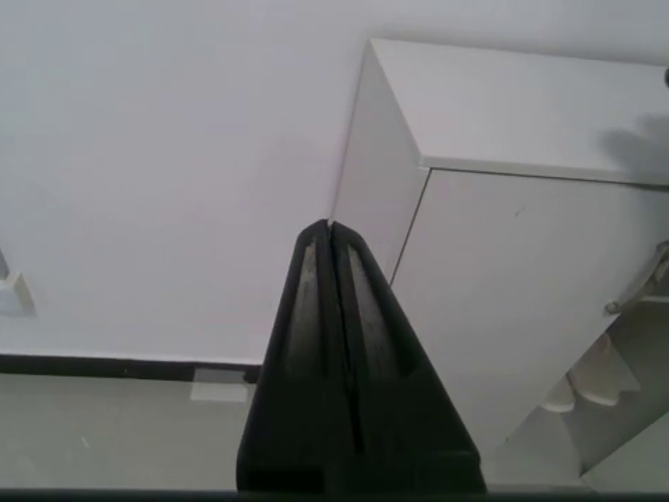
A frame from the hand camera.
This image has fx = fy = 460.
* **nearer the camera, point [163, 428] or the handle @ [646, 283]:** The handle @ [646, 283].
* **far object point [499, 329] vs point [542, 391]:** Point [542, 391].
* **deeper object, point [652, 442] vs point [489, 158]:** Point [652, 442].
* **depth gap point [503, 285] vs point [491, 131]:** 65 millimeters.
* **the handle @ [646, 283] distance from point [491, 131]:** 242 millimeters.
